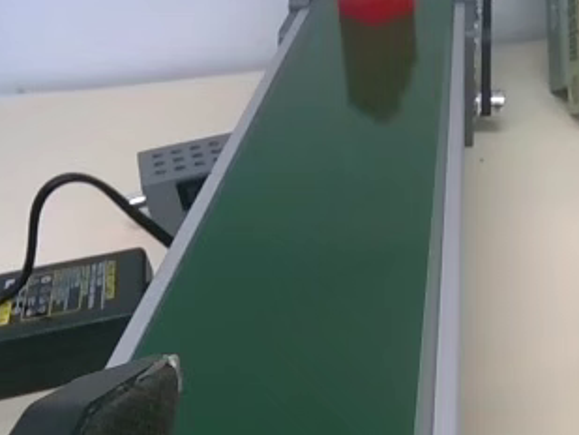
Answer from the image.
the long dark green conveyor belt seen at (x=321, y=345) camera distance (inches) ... 7.9
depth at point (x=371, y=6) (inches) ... 16.8
